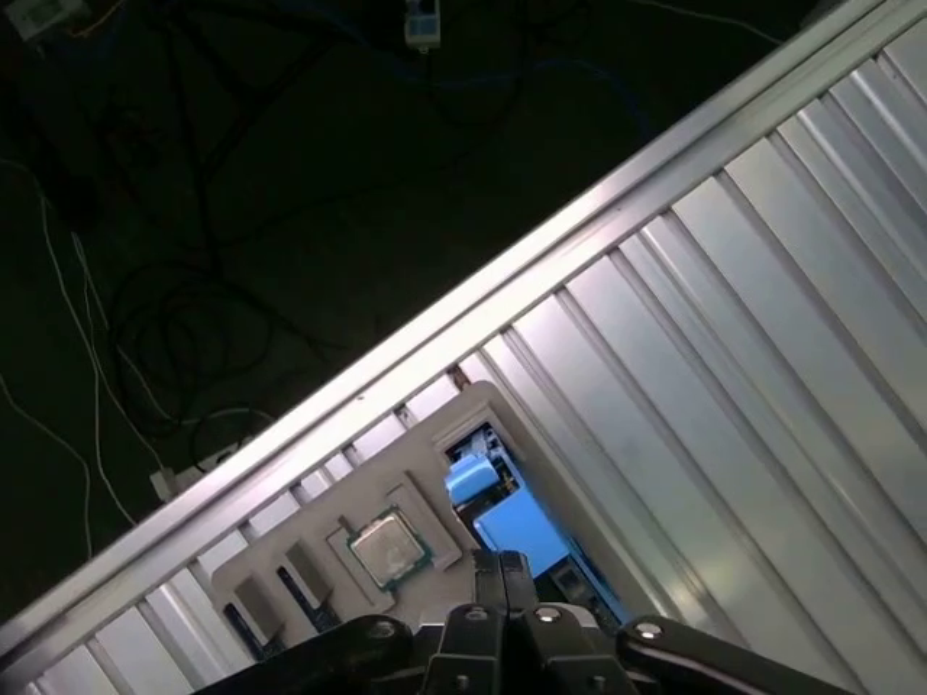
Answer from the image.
How much is the width of the processor chip? I need it in centimeters. Leave out the unit. Answer: 3.3
Where along the depth axis is the processor chip, counting from the camera? I need it in centimeters. Leave out the unit. Answer: 32.3
